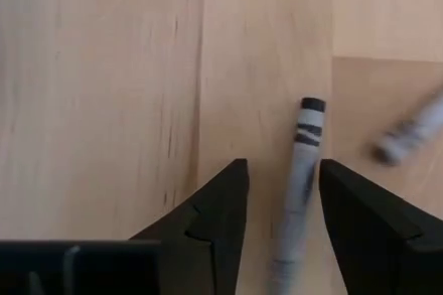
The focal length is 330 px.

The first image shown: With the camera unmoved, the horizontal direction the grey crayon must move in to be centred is left.
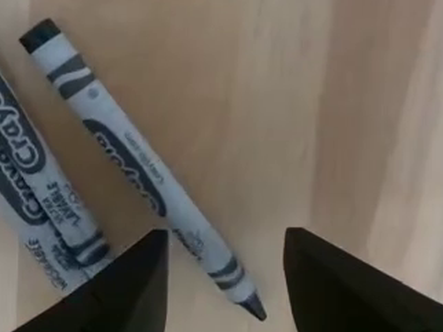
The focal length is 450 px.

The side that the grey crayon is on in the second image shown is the left.
